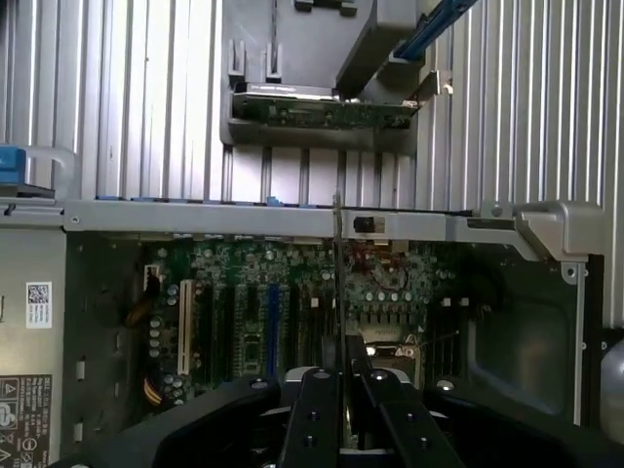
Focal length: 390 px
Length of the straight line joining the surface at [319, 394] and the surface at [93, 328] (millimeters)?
214 millimeters or so.
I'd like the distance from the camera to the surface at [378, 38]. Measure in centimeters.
Approximately 28.3 centimeters.
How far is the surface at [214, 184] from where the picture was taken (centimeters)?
Depth: 38.5 centimeters.
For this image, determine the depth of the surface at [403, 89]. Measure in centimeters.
Looks like 41.0 centimeters.
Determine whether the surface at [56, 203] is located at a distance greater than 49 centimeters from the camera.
Nope.
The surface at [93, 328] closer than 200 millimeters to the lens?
Nope.
